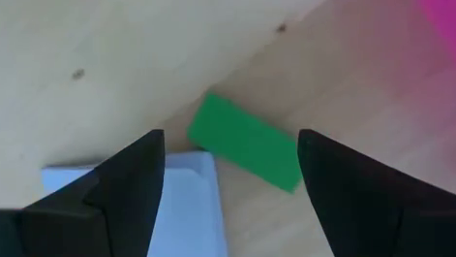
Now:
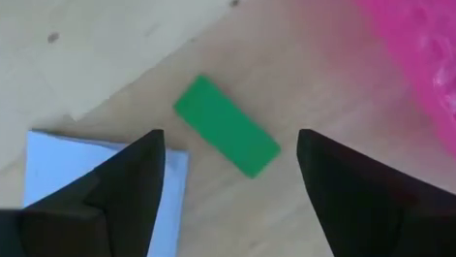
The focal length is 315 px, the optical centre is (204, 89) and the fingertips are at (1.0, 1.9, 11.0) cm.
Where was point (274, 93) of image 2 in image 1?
[327, 125]
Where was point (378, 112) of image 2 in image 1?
[452, 145]
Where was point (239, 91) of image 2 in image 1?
[285, 122]
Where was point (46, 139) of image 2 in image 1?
[63, 173]
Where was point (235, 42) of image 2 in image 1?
[282, 72]
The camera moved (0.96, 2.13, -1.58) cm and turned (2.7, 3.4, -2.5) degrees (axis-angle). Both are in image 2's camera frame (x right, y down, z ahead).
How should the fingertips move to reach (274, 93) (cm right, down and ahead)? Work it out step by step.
Match in image 1: (327, 125)
Lens distortion: small
Corrected for the turn = (327, 125) rotated by (-2.7, -3.4, 2.5) degrees = (305, 144)
Shift in y = 144 - 93 = 51 px
Pixels from centre = 144 - 89 = 55 px
Depth = (focal length × move down - pixels from centre × move ahead) / shift = (315 × 2.13 - 55 × (-1.58)) / 51 = (670.95 - (-86.9)) / 51 = 757.85 / 51 = 14.9 cm
Right of the camera = (x - centre x) × depth / focal length = (274 - 204) × 14.9 / 315 = 3.3 cm
Down from the camera = (y - centre y) × depth / focal length = (93 - 89) × 14.9 / 315 = 0.2 cm
Offset = (right, down, depth) - fingertips = (3.3, 0.2, 14.9) - (1.0, 1.9, 11.0) = (2.3, -1.7, 3.9) cm
Would the fingertips close on that exact spot? no
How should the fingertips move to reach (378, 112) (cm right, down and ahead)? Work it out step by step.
Match in image 1: (452, 145)
Lens distortion: small
Corrected for the turn = (452, 145) rotated by (-2.7, -3.4, 2.5) degrees = (422, 168)
Shift in y = 168 - 112 = 56 px
Pixels from centre = 168 - 89 = 79 px
Depth = (focal length × move down - pixels from centre × move ahead) / shift = (315 × 2.13 - 79 × (-1.58)) / 56 = (670.95 - (-124.82)) / 56 = 795.77 / 56 = 14.2 cm
Right of the camera = (x - centre x) × depth / focal length = (378 - 204) × 14.2 / 315 = 7.8 cm
Down from the camera = (y - centre y) × depth / focal length = (112 - 89) × 14.2 / 315 = 1.0 cm
Offset = (right, down, depth) - fingertips = (7.8, 1.0, 14.2) - (1.0, 1.9, 11.0) = (6.8, -0.9, 3.2) cm
Would the fingertips close on that exact spot? no
